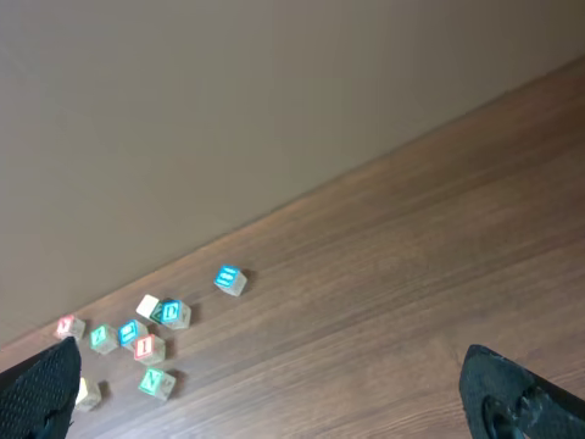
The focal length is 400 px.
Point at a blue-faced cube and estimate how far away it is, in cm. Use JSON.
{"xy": [132, 329], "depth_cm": 57.9}
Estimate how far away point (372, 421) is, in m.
0.410
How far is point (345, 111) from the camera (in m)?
0.561
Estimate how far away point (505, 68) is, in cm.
57.8
